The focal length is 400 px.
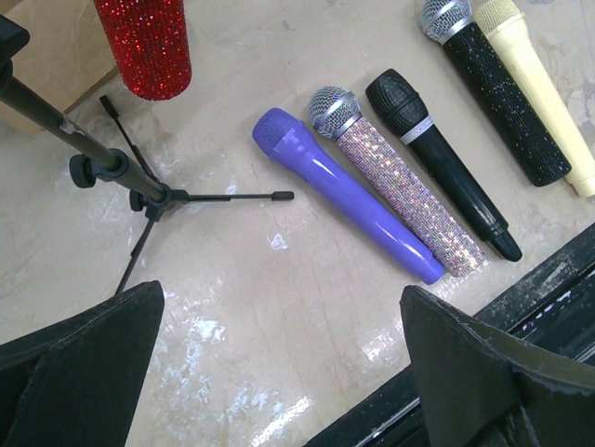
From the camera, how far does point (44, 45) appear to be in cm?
28.4

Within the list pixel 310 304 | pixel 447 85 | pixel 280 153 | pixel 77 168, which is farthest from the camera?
pixel 447 85

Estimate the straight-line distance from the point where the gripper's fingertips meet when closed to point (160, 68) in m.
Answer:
0.136

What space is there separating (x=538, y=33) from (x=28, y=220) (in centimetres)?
58.6

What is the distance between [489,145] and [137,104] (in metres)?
0.378

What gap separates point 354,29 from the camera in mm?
438

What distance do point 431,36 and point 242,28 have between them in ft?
0.666

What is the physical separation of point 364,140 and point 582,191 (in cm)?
25.2

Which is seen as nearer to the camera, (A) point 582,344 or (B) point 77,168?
(B) point 77,168

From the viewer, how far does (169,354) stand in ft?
1.280

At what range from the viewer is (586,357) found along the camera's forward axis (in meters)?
0.420

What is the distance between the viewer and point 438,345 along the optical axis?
108 mm

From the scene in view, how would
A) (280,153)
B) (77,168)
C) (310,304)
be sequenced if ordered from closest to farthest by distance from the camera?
(77,168) < (280,153) < (310,304)

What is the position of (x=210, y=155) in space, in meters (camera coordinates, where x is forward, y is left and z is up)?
(0.411, 0.089, 0.069)

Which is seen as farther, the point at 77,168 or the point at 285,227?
the point at 285,227

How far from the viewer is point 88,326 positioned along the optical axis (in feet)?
0.321

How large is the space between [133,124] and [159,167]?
0.169 ft

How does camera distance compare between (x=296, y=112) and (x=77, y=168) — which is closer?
(x=77, y=168)

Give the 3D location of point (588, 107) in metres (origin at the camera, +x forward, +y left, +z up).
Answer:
(0.455, -0.335, 0.133)

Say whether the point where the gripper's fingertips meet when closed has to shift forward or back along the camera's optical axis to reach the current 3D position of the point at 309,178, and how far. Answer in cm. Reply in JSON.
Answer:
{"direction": "forward", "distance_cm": 23.9}

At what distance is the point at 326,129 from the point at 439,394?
0.312 meters

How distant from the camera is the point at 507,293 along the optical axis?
42.8 cm

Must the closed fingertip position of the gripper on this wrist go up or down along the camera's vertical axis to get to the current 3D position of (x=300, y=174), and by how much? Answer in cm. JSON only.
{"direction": "up", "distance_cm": 7.2}

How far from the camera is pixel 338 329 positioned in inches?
16.03

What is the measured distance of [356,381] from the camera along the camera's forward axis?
0.404 m

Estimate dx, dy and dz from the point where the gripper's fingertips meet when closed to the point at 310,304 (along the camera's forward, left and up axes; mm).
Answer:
(258, -19, -57)

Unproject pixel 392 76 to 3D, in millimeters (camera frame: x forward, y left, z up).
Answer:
(393, -94, 144)
